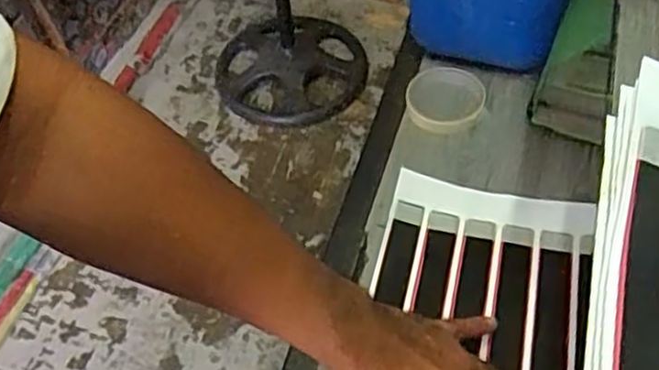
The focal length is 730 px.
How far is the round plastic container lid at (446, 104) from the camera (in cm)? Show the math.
Opposite edges: (405, 99), (486, 99)
True size ≈ 9.0 cm
Size in the image = 486 − 405 = 81 px
Distance from the camera = focal length × true size ÷ size in the image = 730 × 9.0 ÷ 81 = 81.1 cm
